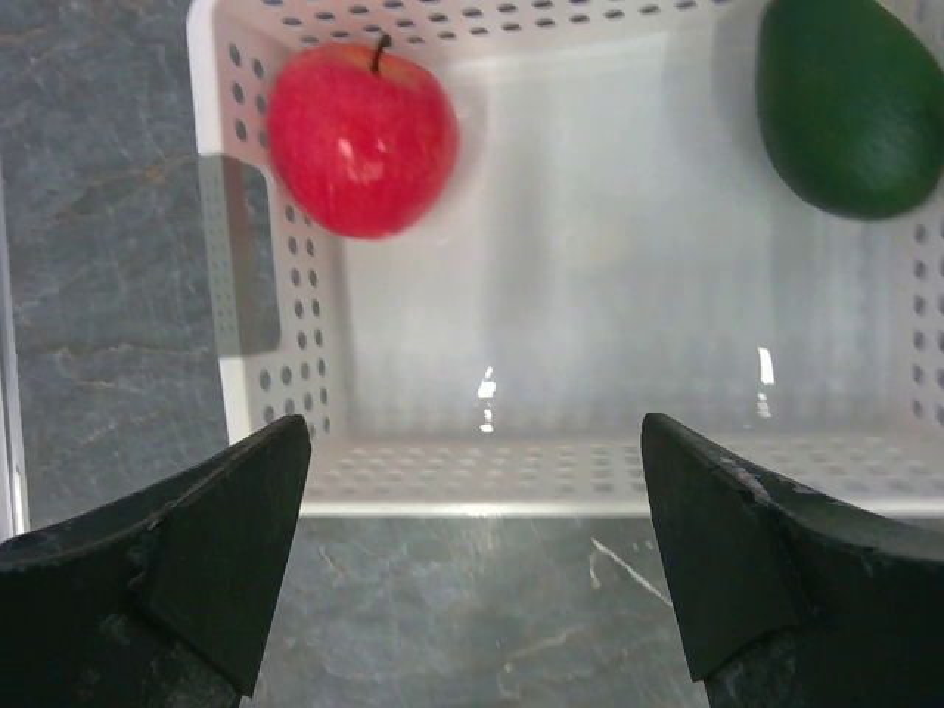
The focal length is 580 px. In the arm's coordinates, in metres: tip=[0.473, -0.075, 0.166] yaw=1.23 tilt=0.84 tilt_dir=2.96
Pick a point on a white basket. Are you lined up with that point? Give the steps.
White basket: pixel (280, 369)
Going straight down, the gripper lands at: (527, 376)
Gap right in the image ≈ -0.104 m
Gap up in the image ≈ 0.008 m
Image right, in the arm's axes = (cos(yaw), sin(yaw)) = (cos(1.23), sin(1.23)) = (0.334, 0.942)
Image up, in the arm's axes = (-sin(yaw), cos(yaw)) = (-0.942, 0.334)
Move = gap right * image right + gap up * image up = -0.104 * (0.334, 0.942) + 0.008 * (-0.942, 0.334) = (-0.042, -0.095) m
New position = tip + move = (0.473, -0.075) + (-0.042, -0.095) = (0.431, -0.170) m
Distance to move = sqrt((-0.042)^2 + (-0.095)^2) = 0.104 m
Lined up (within 0.02 m)? 0.104 >= 0.02, so no
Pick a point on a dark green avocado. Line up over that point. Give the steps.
Dark green avocado: pixel (856, 111)
Going straight down, the gripper lands at: (527, 376)
Gap right in the image ≈ 0.125 m
Gap up in the image ≈ 0.102 m
Image right, in the arm's axes = (cos(yaw), sin(yaw)) = (cos(1.23), sin(1.23)) = (0.334, 0.942)
Image up, in the arm's axes = (-sin(yaw), cos(yaw)) = (-0.942, 0.334)
Move = gap right * image right + gap up * image up = 0.125 * (0.334, 0.942) + 0.102 * (-0.942, 0.334) = (-0.054, 0.152) m
New position = tip + move = (0.473, -0.075) + (-0.054, 0.152) = (0.419, 0.077) m
Distance to move = sqrt((-0.054)^2 + 0.152^2) = 0.161 m
Lined up already (within 0.02 m)? 0.161 >= 0.02, so no
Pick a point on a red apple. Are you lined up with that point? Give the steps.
Red apple: pixel (362, 140)
Going straight down, the gripper lands at: (527, 376)
Gap right in the image ≈ -0.056 m
Gap up in the image ≈ 0.097 m
Image right, in the arm's axes = (cos(yaw), sin(yaw)) = (cos(1.23), sin(1.23)) = (0.334, 0.942)
Image up, in the arm's axes = (-sin(yaw), cos(yaw)) = (-0.942, 0.334)
Move = gap right * image right + gap up * image up = -0.056 * (0.334, 0.942) + 0.097 * (-0.942, 0.334) = (-0.110, -0.020) m
New position = tip + move = (0.473, -0.075) + (-0.110, -0.020) = (0.363, -0.095) m
Distance to move = sqrt((-0.110)^2 + (-0.020)^2) = 0.112 m
Lined up (within 0.02 m)? 0.112 >= 0.02, so no
